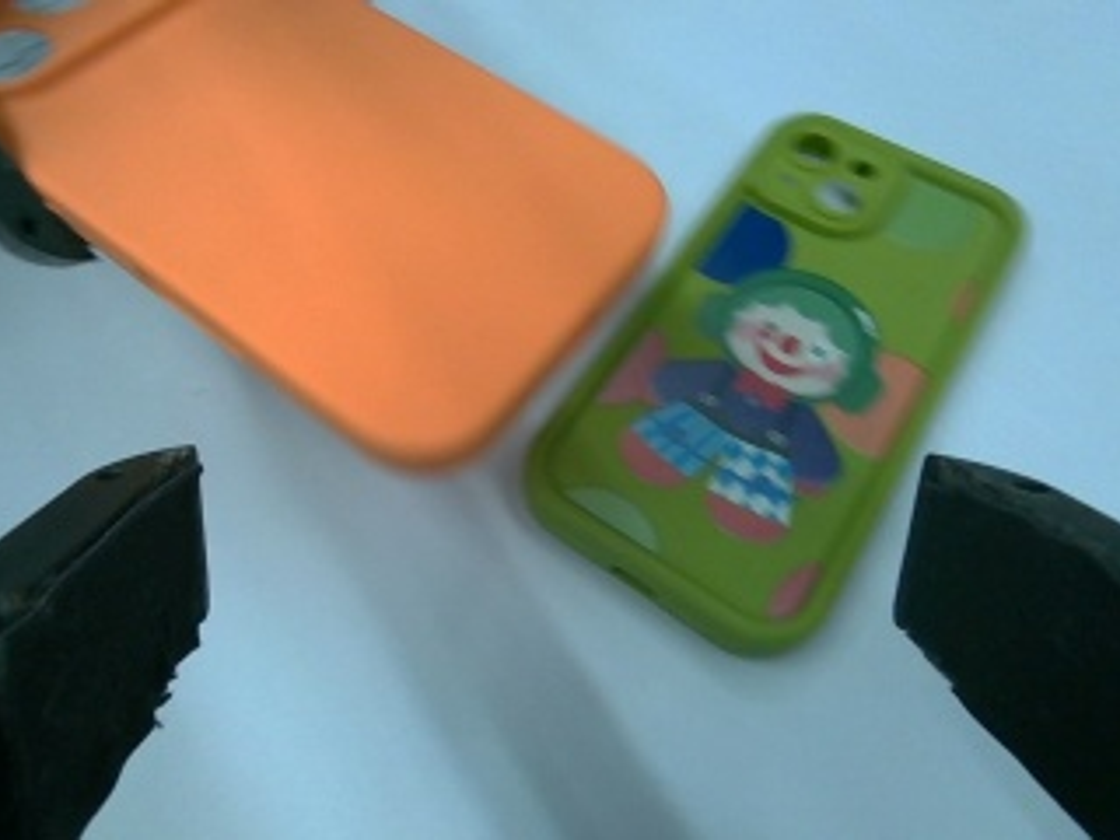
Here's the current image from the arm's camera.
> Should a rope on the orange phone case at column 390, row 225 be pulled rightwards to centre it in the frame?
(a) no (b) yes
b
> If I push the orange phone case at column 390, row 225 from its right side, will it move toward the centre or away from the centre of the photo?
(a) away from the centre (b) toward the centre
a
